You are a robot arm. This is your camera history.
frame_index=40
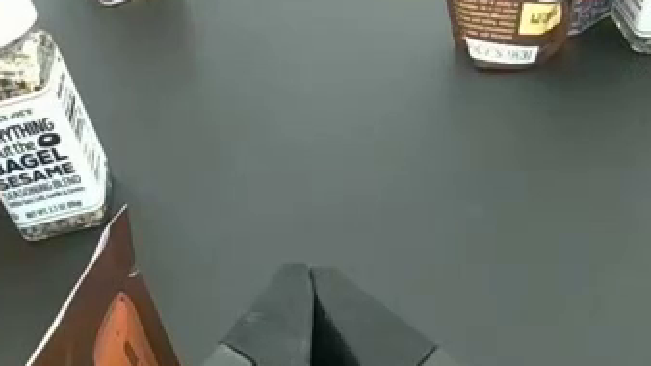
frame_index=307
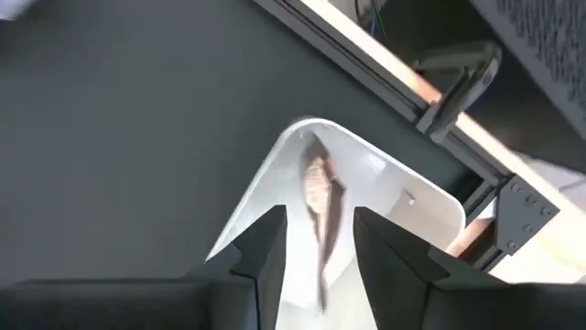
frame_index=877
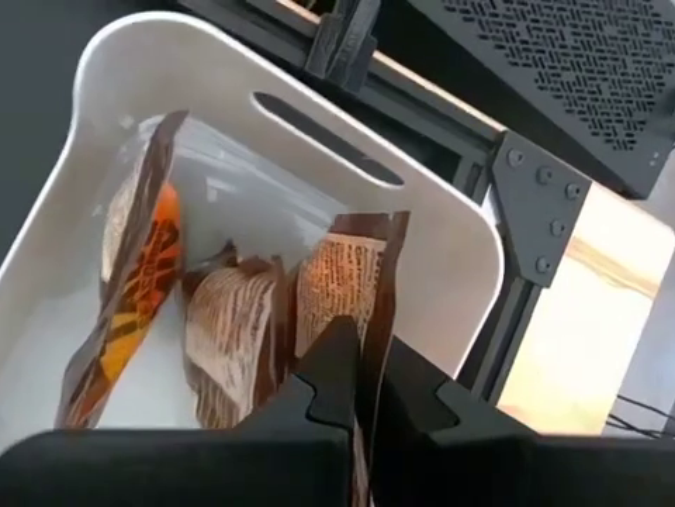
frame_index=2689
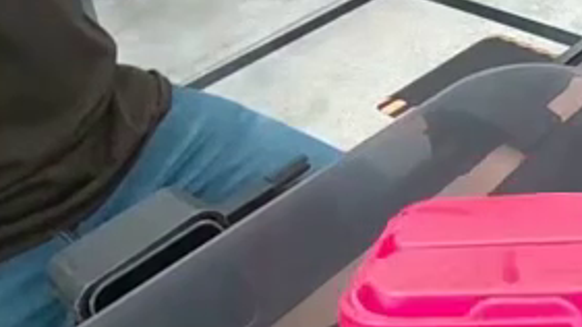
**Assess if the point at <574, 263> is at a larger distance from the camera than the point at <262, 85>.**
No

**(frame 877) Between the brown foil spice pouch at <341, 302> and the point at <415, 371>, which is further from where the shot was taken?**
The brown foil spice pouch at <341, 302>

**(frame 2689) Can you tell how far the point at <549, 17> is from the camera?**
183.7cm

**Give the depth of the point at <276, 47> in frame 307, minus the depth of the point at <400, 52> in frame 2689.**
-162.3cm

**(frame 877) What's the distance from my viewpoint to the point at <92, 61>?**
10.6cm

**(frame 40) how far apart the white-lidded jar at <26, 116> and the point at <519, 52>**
23.2cm

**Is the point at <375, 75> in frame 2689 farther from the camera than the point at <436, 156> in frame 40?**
Yes

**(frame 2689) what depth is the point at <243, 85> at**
191.4cm

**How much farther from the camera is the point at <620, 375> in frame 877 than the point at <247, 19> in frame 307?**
7.5cm

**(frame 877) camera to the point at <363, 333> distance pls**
9.3cm

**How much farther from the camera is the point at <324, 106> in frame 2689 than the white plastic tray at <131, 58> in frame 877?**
161.0cm

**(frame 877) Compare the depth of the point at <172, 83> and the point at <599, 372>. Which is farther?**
The point at <599, 372>

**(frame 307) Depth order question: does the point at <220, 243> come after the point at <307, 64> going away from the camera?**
Yes

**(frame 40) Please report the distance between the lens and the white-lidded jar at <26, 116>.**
23.3cm

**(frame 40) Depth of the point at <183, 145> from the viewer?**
31.7cm

